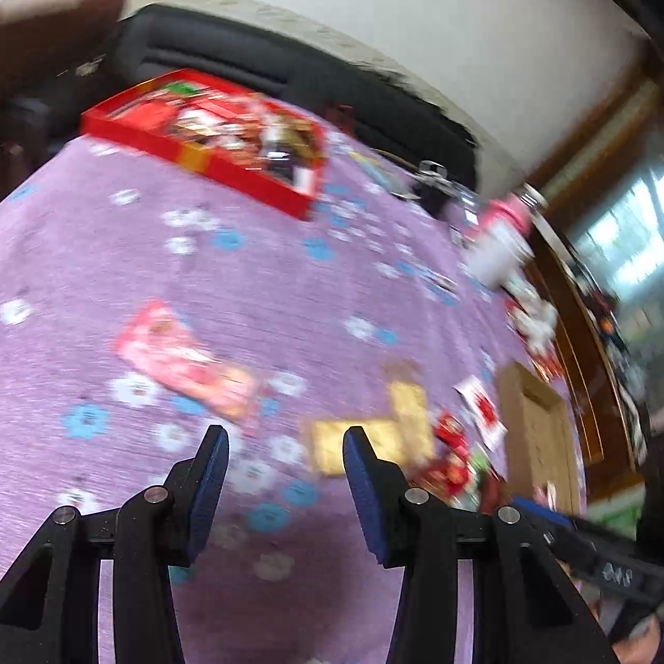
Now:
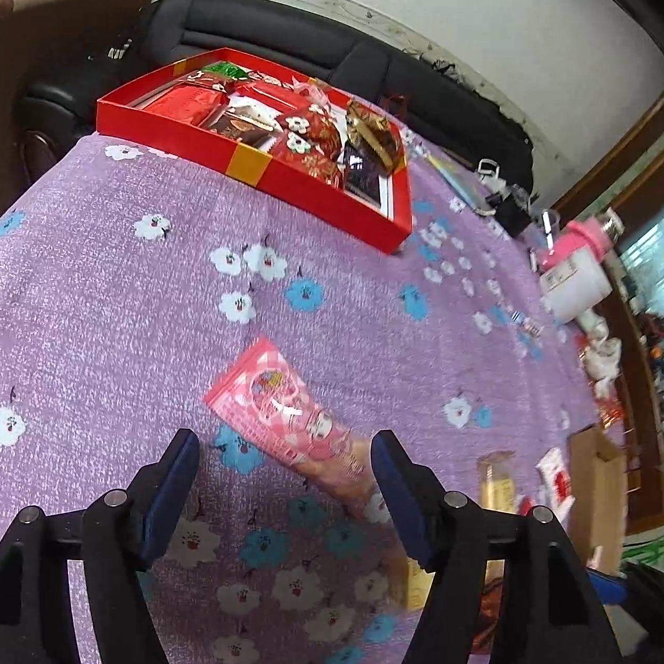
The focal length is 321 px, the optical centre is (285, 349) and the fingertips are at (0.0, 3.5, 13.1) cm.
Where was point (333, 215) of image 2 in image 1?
[256, 192]
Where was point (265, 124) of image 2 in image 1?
[207, 130]
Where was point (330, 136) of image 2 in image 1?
[260, 136]
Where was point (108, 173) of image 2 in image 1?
[92, 163]
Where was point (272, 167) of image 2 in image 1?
[211, 159]
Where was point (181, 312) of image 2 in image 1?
[141, 247]
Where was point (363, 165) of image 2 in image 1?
[289, 158]
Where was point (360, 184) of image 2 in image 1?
[284, 171]
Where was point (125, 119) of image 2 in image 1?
[103, 127]
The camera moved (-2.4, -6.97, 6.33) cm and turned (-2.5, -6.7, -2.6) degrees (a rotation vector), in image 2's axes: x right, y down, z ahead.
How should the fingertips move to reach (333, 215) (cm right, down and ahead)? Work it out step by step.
Same point in image 1: (256, 192)
Lens distortion: too large to triangulate
Depth: about 21.5 cm
Right of the camera: about 3.5 cm
Down from the camera: about -9.6 cm
From the fingertips = (right, down, depth) - fingertips = (3.5, -9.6, 21.5) - (0.0, 3.5, 13.1) = (3.5, -13.1, 8.4) cm
If I closed now, would that point be between the fingertips? no
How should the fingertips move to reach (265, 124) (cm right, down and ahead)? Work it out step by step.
Same point in image 1: (207, 130)
Lens distortion: too large to triangulate
Depth: about 21.6 cm
Right of the camera: about -1.6 cm
Down from the camera: about -18.5 cm
From the fingertips = (right, down, depth) - fingertips = (-1.6, -18.5, 21.6) - (0.0, 3.5, 13.1) = (-1.6, -22.0, 8.5) cm
If I closed now, would that point be between the fingertips? no
